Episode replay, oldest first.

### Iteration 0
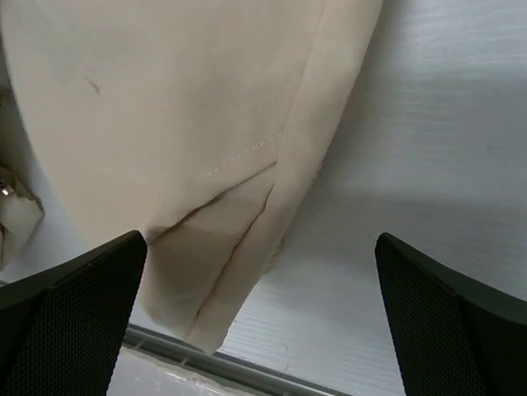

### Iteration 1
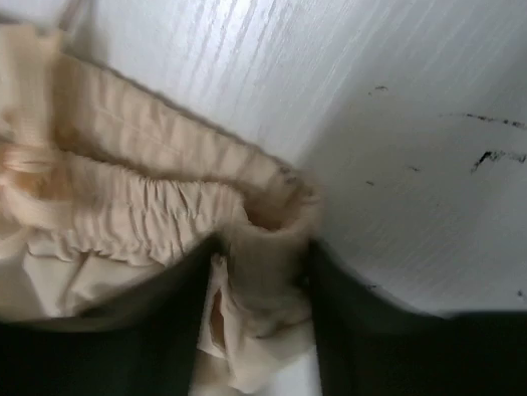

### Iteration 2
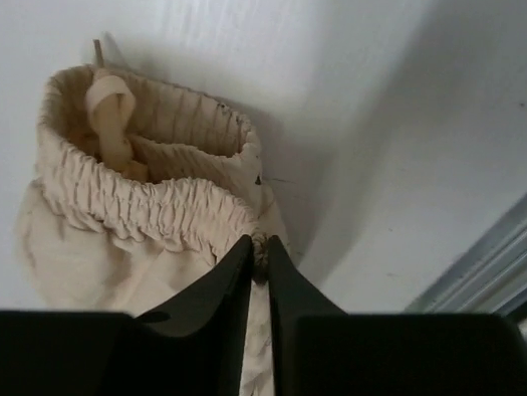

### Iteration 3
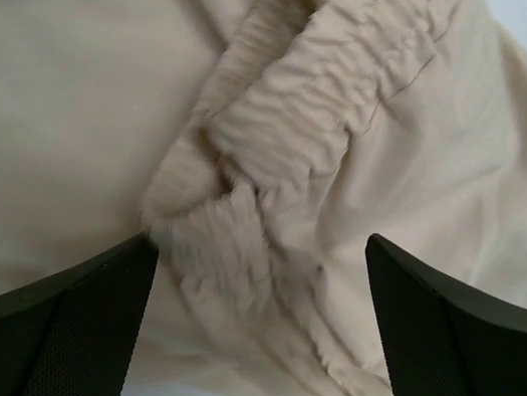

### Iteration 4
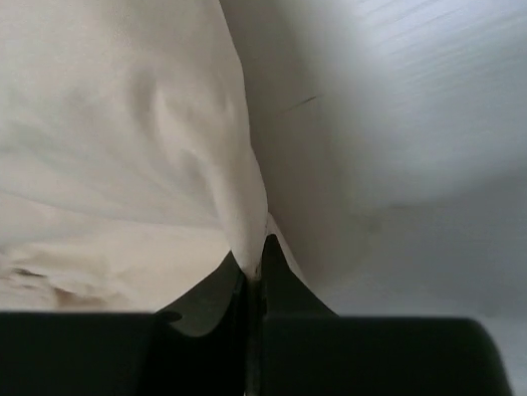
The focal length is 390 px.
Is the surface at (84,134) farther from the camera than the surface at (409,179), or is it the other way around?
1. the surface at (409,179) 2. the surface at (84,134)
2. the surface at (84,134)

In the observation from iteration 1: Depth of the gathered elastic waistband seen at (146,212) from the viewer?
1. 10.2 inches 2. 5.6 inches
2. 5.6 inches

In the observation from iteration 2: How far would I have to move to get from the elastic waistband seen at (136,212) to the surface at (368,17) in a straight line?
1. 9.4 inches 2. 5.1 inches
2. 5.1 inches

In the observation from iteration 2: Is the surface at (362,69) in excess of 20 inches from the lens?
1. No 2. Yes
1. No

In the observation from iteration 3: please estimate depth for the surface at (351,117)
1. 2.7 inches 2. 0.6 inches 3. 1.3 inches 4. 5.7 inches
4. 5.7 inches

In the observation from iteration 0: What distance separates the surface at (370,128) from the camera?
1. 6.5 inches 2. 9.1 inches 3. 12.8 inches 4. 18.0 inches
1. 6.5 inches

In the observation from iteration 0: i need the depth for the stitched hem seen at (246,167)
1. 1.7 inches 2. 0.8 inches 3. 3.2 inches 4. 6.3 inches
4. 6.3 inches

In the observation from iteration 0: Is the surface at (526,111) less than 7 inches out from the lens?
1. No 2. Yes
2. Yes

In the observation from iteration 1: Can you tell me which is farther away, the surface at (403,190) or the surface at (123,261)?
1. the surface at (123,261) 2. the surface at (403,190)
1. the surface at (123,261)

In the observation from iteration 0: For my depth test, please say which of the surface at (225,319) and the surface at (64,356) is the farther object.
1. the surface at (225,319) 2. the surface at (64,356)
1. the surface at (225,319)

